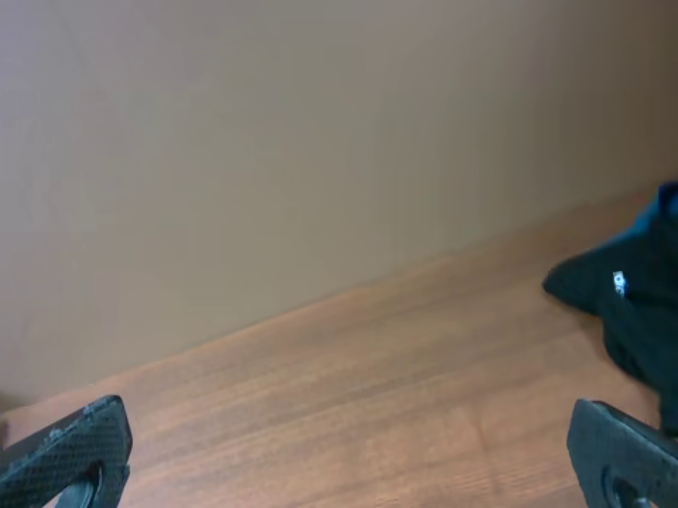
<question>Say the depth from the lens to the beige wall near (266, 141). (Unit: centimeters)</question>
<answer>Roughly 56.3 cm.</answer>
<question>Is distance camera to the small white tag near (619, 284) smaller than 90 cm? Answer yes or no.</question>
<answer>yes</answer>
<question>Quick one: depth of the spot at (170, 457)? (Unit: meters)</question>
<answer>Depth: 0.465 m.</answer>
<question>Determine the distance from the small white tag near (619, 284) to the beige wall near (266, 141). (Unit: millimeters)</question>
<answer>Roughly 411 mm in a straight line.</answer>
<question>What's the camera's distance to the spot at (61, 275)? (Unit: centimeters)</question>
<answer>Approximately 62.0 cm.</answer>
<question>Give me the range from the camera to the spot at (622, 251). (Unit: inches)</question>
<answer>Estimated at 17.0 in.</answer>
